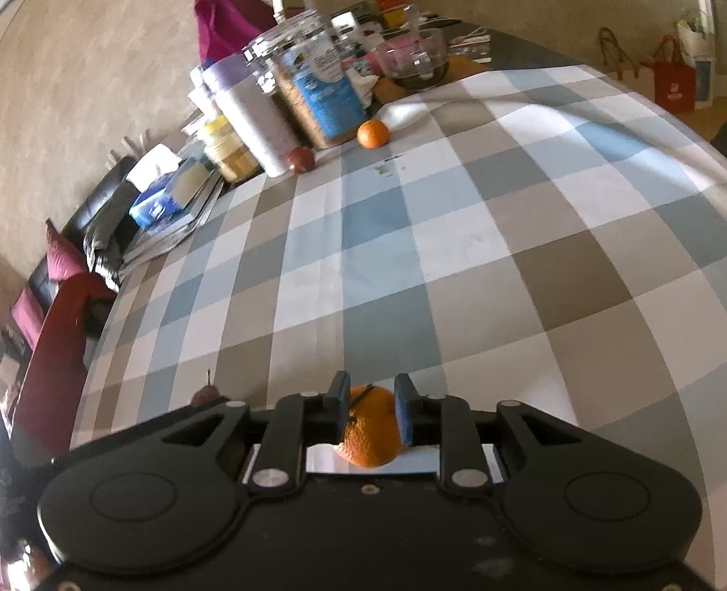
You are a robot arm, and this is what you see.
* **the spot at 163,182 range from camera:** 48.3 cm.
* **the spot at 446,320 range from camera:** 20.7 cm.
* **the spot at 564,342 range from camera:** 16.6 cm.
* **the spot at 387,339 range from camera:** 21.7 cm.
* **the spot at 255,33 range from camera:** 61.8 cm.
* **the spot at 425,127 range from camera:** 36.3 cm.
